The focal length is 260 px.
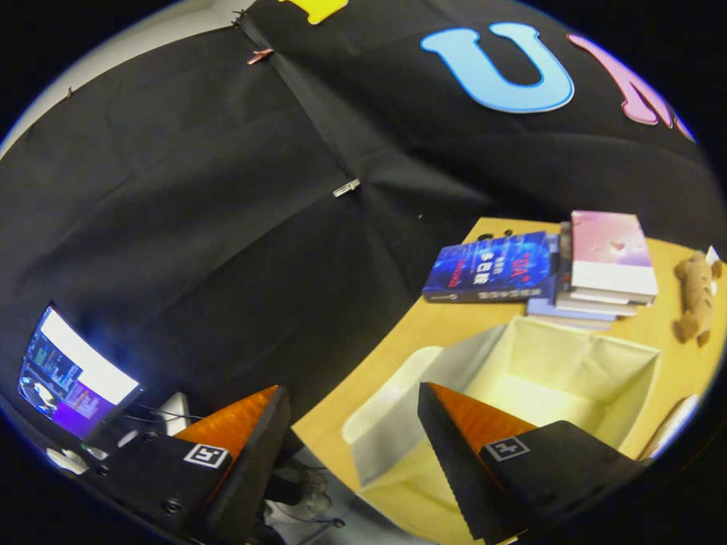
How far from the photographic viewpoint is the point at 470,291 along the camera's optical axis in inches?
18.84

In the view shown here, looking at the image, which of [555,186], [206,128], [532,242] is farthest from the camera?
[206,128]

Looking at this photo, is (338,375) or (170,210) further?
(338,375)

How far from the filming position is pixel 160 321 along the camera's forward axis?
0.596m

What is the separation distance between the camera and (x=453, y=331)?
1.559 ft

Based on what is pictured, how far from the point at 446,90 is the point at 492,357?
0.705 m

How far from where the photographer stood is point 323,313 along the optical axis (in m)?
0.918

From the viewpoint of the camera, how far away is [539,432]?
0.064m

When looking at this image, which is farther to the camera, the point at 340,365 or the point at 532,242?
the point at 340,365

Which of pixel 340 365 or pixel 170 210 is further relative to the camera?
pixel 340 365

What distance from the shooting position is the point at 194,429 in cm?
7.6

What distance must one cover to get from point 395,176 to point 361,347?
2.498ft

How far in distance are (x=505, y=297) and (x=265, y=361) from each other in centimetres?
75.3

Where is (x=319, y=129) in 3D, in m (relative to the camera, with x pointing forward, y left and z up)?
(0.830, 0.153, 0.599)

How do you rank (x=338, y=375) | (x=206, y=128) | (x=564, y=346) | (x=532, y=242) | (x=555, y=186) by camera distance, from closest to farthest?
1. (x=564, y=346)
2. (x=532, y=242)
3. (x=555, y=186)
4. (x=206, y=128)
5. (x=338, y=375)

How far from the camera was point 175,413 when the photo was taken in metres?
0.579

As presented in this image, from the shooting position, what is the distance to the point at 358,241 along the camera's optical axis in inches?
38.21

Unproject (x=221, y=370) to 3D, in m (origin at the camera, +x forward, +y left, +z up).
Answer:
(0.715, 0.459, -0.361)

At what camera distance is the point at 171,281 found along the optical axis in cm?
61.2

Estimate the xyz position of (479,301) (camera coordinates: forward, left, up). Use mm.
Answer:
(485, -228, -63)

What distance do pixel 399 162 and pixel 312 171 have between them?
0.300m

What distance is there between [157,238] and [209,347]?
40.6 centimetres

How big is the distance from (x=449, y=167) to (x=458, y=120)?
0.199 m
